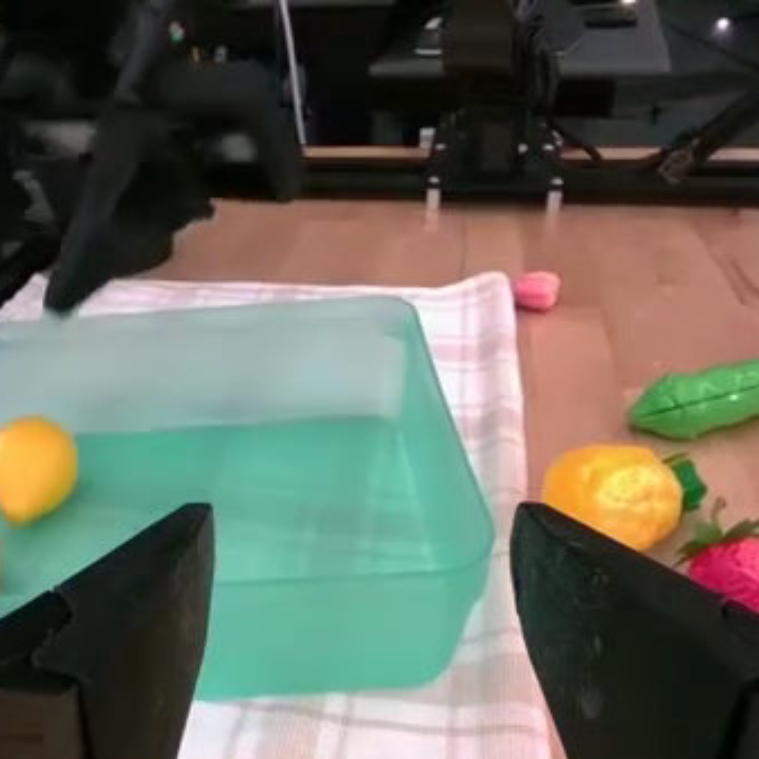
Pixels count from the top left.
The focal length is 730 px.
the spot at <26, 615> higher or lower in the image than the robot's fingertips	lower
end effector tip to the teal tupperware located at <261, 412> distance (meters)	0.292
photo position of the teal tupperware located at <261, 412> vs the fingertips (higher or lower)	higher
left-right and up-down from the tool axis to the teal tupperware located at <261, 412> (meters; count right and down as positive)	(-0.033, 0.081)
